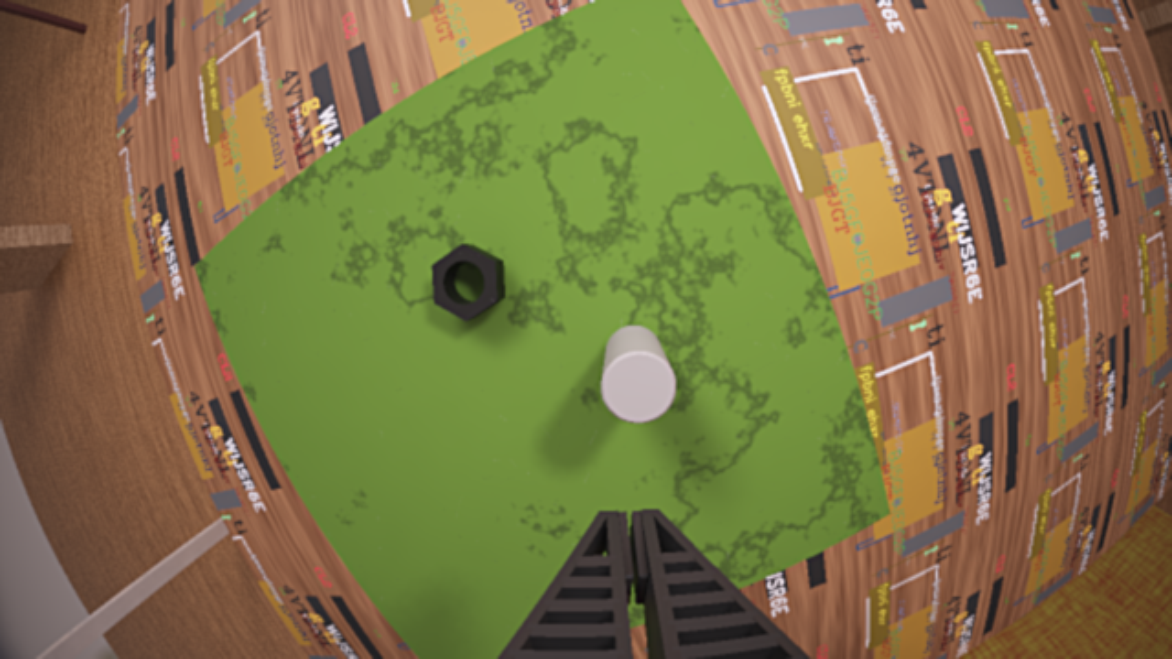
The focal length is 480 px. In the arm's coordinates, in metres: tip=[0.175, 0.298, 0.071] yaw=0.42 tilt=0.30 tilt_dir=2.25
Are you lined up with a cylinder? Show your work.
Cylinder: pixel (636, 376)
Spot straight below the gripper: (624, 394)
Error right in the image ≈ 0.005 m
Error up in the image ≈ 0.009 m
Image right, in the arm's axes = (cos(yaw), sin(yaw)) = (cos(0.42), sin(0.42)) = (0.913, 0.408)
Image up, in the arm's axes = (-sin(yaw), cos(yaw)) = (-0.408, 0.913)
Move = error right × image right + error up × image up = 0.005 × (0.913, 0.408) + 0.009 × (-0.408, 0.913) = (0.001, 0.010) m
New position = tip + move = (0.175, 0.298) + (0.001, 0.010) = (0.176, 0.308) m
Distance to move = √(0.001² + 0.010²) = 0.010 m
Lined up (within 0.02 m)? 0.010 < 0.02, so yes
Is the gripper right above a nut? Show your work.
Nut: pixel (449, 290)
Spot straight below the gripper: (624, 394)
Error right in the image ≈ -0.101 m
Error up in the image ≈ 0.042 m
Image right, in the arm's axes = (cos(yaw), sin(yaw)) = (cos(0.42), sin(0.42)) = (0.913, 0.408)
Image up, in the arm's axes = (-sin(yaw), cos(yaw)) = (-0.408, 0.913)
Move = error right × image right + error up × image up = -0.101 × (0.913, 0.408) + 0.042 × (-0.408, 0.913) = (-0.109, -0.003) m
New position = tip + move = (0.175, 0.298) + (-0.109, -0.003) = (0.066, 0.295) m
Distance to move = √((-0.109)² + (-0.003)²) = 0.109 m
Lined up (within 0.02 m)? 0.109 ≥ 0.02, so no
